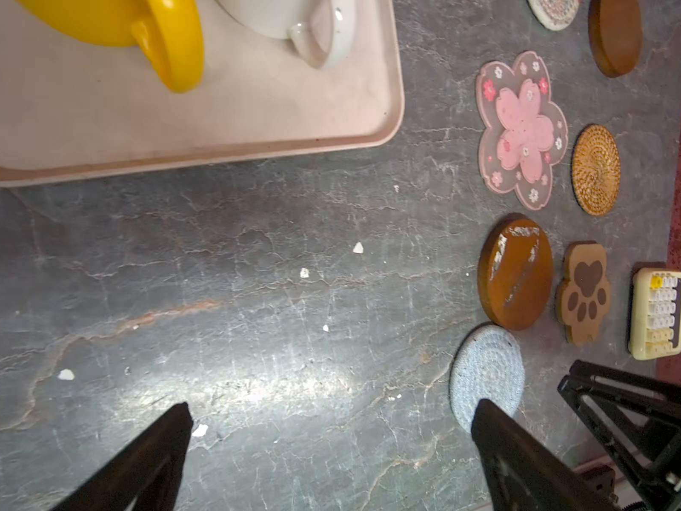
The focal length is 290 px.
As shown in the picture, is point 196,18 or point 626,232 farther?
point 626,232

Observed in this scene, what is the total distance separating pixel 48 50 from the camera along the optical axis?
0.139m

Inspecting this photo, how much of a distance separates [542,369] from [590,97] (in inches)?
12.77

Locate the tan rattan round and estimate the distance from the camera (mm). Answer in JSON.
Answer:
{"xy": [595, 171], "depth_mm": 376}

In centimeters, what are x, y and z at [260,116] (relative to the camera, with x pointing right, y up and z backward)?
(-5.3, 8.6, -18.8)

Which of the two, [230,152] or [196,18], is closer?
[196,18]

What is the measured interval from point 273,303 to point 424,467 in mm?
211

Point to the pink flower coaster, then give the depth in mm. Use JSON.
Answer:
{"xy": [521, 128], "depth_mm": 310}

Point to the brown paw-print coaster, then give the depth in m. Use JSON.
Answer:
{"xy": [585, 292], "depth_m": 0.375}

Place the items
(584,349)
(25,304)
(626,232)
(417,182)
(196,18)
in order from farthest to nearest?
(626,232) → (584,349) → (417,182) → (25,304) → (196,18)

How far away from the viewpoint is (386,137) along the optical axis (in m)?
0.218

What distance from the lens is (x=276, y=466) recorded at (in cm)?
20.7

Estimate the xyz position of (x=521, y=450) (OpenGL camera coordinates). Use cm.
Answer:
(4.5, -4.6, -7.4)

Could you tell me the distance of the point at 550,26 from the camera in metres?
0.318

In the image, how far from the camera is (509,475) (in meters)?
0.082

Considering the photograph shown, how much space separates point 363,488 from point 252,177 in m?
0.249

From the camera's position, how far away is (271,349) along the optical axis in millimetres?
201

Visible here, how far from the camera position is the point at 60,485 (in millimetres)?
152

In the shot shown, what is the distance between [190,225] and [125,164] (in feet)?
0.146

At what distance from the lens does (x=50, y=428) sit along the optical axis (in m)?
0.149
